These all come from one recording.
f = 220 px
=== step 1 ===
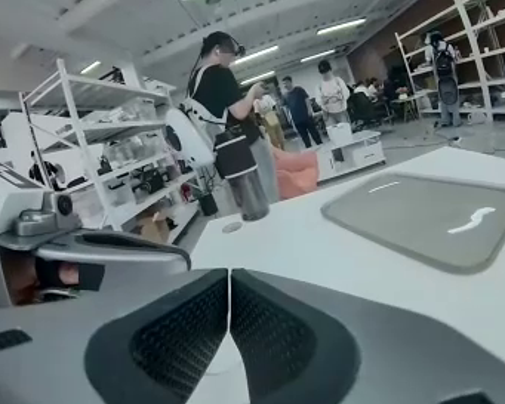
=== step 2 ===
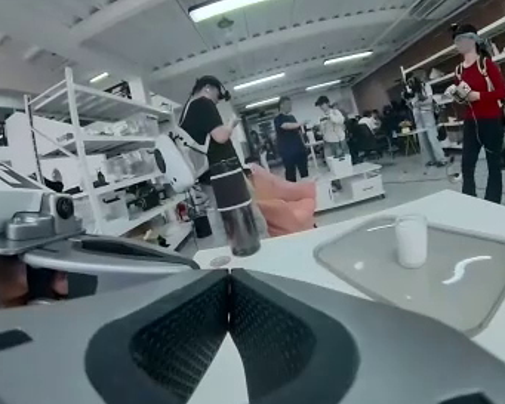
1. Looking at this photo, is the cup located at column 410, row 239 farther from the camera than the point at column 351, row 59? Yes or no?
no
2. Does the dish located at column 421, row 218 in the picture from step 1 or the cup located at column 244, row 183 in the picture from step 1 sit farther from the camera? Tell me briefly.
The cup lies farther out.
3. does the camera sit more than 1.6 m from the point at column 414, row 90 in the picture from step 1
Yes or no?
yes
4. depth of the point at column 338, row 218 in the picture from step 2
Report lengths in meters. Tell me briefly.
2.55 m.
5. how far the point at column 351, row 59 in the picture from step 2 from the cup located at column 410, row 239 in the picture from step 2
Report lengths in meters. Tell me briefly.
I get 5.64 m.
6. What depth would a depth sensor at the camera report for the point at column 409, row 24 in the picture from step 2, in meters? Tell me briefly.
Somewhere near 3.36 m.
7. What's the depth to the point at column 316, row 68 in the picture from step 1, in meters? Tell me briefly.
Somewhere near 4.39 m.
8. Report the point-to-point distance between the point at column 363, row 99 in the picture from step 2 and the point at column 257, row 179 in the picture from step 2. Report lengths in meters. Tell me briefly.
I'd say 4.32 m.
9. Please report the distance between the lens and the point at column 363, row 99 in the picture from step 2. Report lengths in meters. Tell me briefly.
It's about 4.72 m away.
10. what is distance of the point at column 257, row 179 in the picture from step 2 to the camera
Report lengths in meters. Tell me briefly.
Maybe 2.05 m.
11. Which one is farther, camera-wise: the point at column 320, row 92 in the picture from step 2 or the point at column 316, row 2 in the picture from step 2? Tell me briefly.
I think the point at column 320, row 92 in the picture from step 2.
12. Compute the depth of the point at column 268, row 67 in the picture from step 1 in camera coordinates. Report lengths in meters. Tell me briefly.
Its depth is about 4.36 m.
